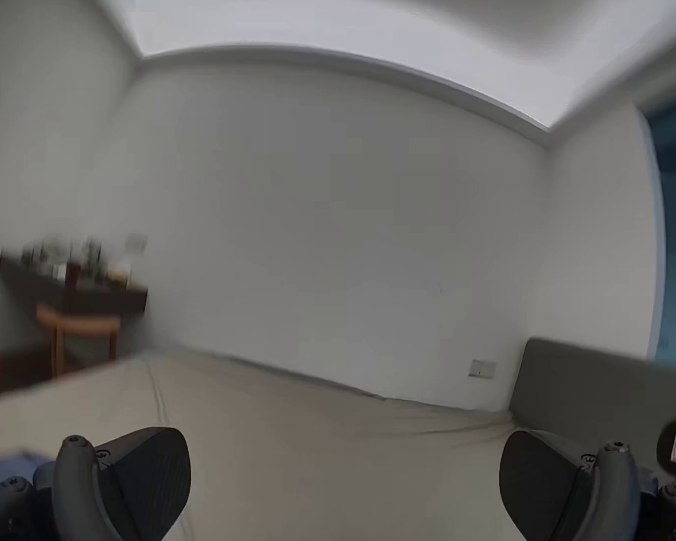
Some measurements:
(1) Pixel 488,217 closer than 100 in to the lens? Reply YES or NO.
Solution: YES
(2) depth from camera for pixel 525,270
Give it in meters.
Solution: 1.467 m
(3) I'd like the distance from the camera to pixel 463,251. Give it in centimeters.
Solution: 147.6 cm
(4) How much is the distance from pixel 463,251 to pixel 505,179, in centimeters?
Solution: 60.8 cm
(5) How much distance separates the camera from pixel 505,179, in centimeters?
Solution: 153.0 cm
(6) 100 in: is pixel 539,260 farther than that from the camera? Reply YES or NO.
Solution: NO
